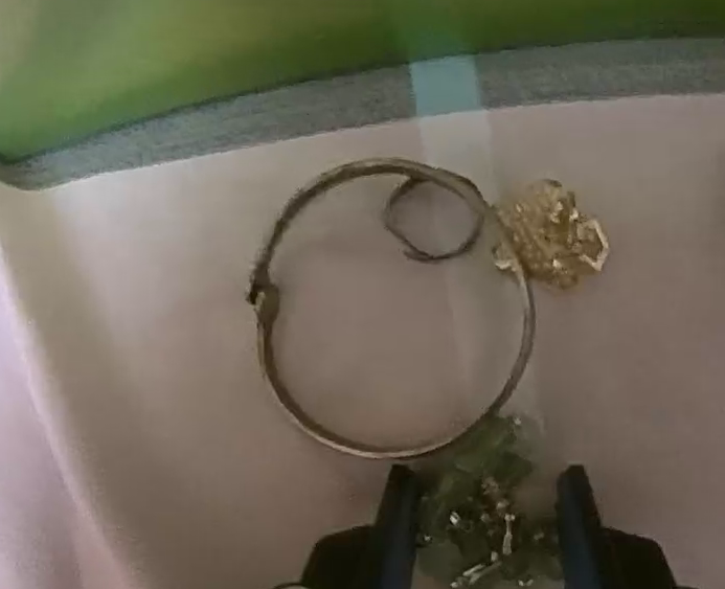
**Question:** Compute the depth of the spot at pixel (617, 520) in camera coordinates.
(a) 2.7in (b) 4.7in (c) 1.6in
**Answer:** b

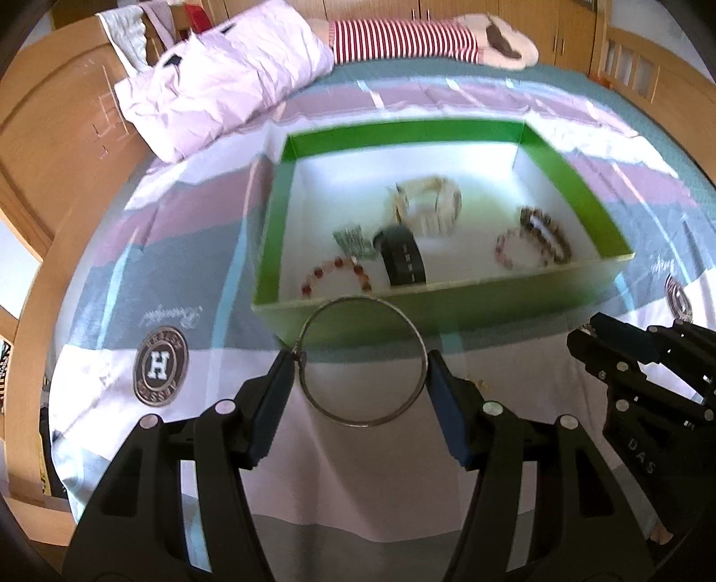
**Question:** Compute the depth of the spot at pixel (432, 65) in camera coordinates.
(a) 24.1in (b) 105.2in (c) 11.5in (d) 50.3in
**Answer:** a

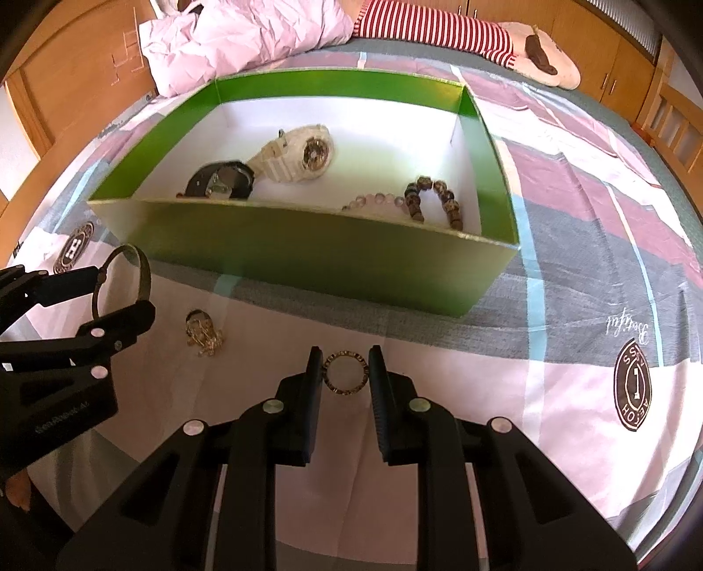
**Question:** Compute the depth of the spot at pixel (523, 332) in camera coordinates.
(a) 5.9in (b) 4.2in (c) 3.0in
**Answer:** a

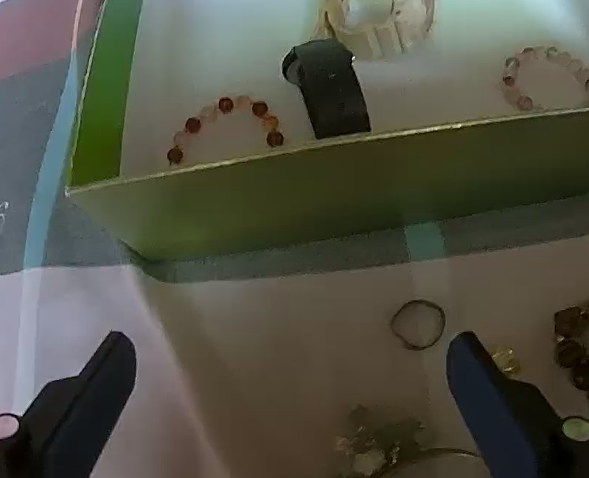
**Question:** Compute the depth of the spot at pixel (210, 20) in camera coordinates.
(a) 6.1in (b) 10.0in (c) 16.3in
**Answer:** b

